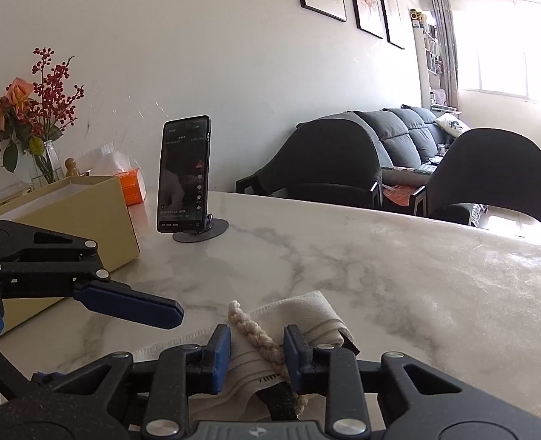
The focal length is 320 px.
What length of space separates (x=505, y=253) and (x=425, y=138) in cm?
249.0

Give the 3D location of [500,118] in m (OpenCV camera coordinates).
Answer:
(3.312, -1.575, 3.549)

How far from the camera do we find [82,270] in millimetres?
149

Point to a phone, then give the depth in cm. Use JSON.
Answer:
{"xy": [183, 173], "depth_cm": 42.9}

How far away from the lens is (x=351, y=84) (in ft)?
6.267

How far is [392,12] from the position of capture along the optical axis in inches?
95.59

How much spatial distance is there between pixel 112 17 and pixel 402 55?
115.83 inches

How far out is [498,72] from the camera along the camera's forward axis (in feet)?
11.022

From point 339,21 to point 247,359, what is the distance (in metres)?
2.127

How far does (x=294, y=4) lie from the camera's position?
4.423ft

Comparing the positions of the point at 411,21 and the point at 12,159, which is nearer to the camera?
the point at 12,159

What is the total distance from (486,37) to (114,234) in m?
5.195

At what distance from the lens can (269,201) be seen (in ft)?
1.875

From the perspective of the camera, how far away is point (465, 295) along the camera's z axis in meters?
0.252

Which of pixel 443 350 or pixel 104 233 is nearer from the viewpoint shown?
pixel 443 350

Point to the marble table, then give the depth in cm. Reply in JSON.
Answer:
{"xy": [403, 272], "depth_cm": 30.6}

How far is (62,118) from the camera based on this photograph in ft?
2.052

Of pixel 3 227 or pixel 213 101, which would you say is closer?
pixel 3 227

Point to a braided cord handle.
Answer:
[258,336]

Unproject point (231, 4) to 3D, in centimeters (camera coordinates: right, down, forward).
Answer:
(-14.2, -87.3, 105.4)
